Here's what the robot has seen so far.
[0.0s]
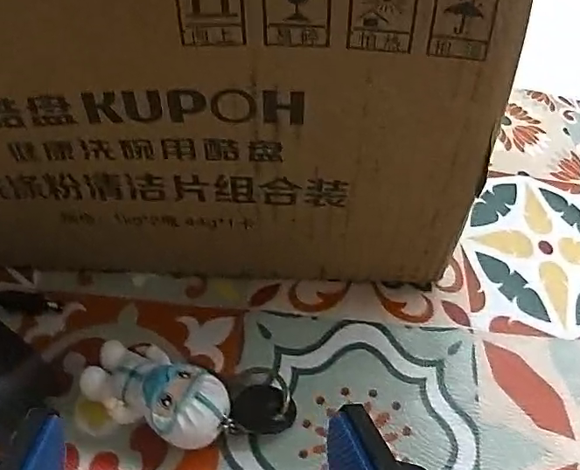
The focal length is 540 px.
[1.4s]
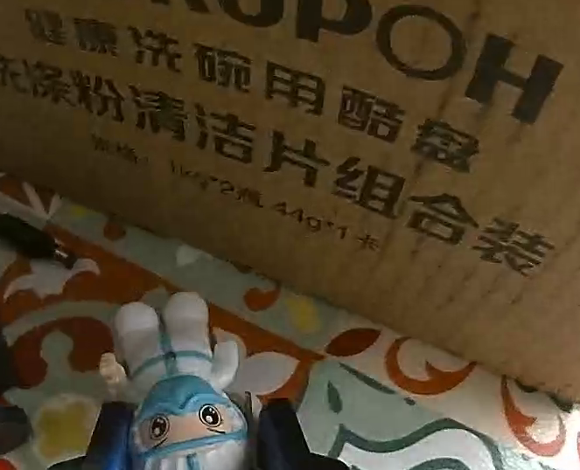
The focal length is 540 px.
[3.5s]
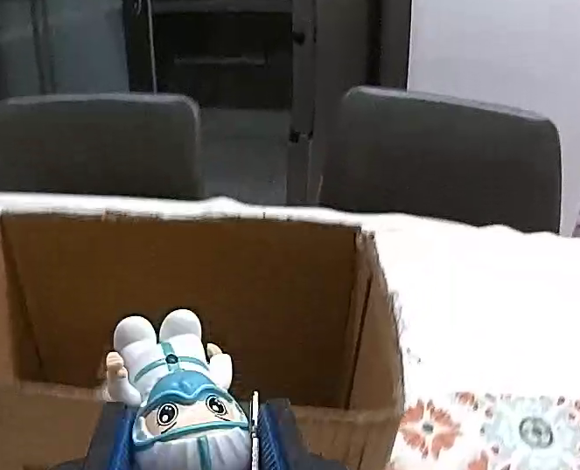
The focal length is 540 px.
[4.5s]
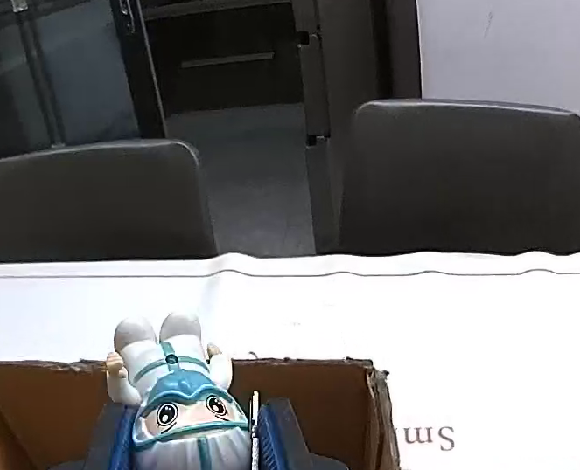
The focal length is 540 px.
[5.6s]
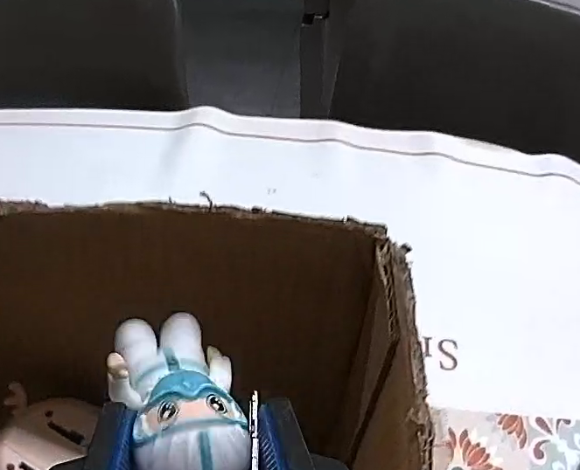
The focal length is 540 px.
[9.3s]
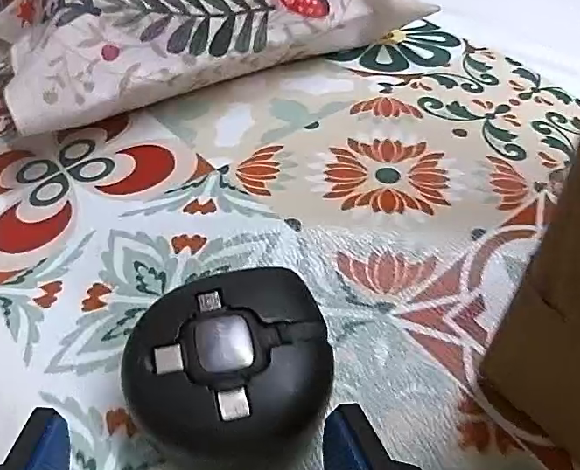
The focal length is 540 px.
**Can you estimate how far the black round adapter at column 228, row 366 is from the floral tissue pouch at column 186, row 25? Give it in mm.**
164 millimeters.

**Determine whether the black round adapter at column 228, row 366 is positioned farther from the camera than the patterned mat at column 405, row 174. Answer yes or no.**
No.

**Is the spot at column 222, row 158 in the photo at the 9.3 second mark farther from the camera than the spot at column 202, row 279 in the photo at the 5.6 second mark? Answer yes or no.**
Yes.

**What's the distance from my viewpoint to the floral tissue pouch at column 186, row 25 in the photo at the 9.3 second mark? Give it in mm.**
225 millimeters.

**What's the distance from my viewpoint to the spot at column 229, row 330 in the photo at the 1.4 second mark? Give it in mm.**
140 millimeters.

